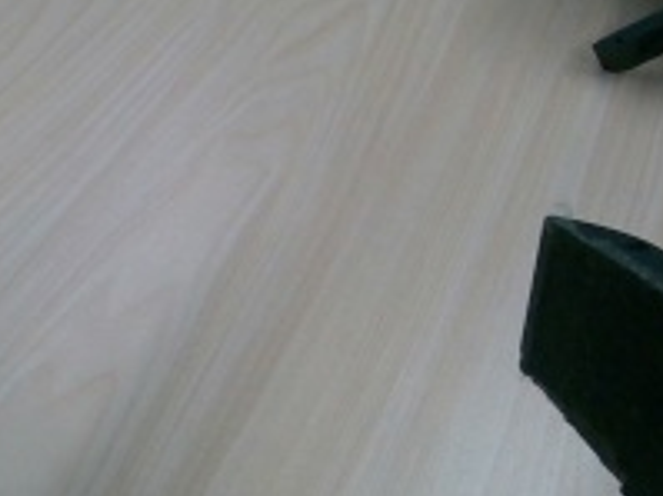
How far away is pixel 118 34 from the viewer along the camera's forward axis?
0.336m

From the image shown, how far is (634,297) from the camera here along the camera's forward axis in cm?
8.6

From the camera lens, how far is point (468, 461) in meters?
0.269

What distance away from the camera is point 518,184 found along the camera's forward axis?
34.3cm

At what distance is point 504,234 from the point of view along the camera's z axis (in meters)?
0.326

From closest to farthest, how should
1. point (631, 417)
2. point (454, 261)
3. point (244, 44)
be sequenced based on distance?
point (631, 417), point (454, 261), point (244, 44)

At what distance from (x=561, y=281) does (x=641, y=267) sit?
1.2 centimetres

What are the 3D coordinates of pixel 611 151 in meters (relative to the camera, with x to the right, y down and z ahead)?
(0.127, -0.046, 0.368)

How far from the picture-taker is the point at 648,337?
84 mm

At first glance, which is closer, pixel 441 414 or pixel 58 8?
pixel 441 414

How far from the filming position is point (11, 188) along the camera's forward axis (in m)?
0.278

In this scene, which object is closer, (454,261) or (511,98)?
(454,261)

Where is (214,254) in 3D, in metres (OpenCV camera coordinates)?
(-0.047, 0.003, 0.285)

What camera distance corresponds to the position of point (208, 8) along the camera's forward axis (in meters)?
0.360

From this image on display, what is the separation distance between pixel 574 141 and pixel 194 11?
7.62 inches

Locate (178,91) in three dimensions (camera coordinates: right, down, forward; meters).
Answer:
(-0.071, -0.072, 0.325)

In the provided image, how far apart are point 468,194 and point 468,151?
2.5 centimetres

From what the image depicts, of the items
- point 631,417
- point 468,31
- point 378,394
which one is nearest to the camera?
point 631,417

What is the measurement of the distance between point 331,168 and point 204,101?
66mm

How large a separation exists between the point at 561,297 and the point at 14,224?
231 millimetres

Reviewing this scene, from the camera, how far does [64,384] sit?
244mm

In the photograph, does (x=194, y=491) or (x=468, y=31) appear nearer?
(x=194, y=491)

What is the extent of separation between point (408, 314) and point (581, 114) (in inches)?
6.00
